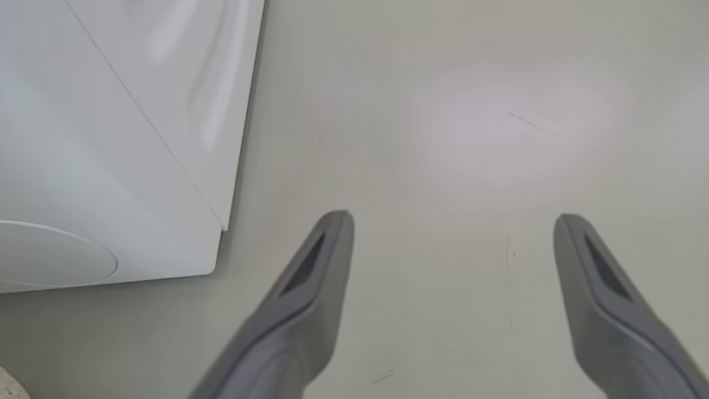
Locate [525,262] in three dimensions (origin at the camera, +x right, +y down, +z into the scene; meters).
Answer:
(0.135, 0.050, 0.388)

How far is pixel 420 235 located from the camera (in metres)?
0.42

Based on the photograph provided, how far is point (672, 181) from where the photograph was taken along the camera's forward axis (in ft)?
1.30

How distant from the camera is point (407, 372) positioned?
14.39 inches

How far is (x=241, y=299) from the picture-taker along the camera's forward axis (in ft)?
1.37

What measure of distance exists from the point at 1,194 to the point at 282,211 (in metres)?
0.20

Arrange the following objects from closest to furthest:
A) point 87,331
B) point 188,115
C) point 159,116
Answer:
point 159,116 → point 188,115 → point 87,331

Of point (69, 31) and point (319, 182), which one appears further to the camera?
point (319, 182)

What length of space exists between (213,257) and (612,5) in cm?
48.8

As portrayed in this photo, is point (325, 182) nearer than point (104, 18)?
No

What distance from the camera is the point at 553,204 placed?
16.09 inches

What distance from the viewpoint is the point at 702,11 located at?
493 mm

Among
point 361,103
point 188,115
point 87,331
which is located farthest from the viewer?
point 361,103

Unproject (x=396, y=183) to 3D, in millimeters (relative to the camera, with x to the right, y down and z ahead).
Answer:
(38, -14, 448)

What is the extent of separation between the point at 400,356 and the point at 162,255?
181 millimetres

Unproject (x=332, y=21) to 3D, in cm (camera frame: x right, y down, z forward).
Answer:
(-2.5, -20.5, 57.5)

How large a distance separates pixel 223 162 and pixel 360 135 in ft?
0.41

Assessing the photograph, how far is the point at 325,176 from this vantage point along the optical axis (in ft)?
1.53

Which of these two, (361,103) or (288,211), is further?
(361,103)

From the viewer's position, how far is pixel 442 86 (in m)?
0.50

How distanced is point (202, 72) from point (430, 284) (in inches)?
9.53

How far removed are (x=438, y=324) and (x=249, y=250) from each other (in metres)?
0.17

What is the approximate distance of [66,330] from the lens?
43.0 cm
